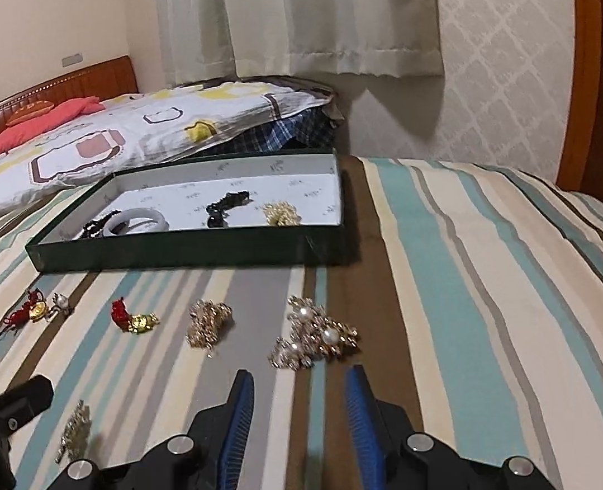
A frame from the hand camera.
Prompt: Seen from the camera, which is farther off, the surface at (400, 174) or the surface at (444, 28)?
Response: the surface at (444, 28)

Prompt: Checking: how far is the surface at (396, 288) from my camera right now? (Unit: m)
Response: 0.237 meters

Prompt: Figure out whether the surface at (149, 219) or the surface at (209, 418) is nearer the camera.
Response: the surface at (209, 418)

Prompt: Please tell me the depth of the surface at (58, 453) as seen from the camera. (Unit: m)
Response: 0.128 meters

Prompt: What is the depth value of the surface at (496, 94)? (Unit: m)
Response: 0.681 meters

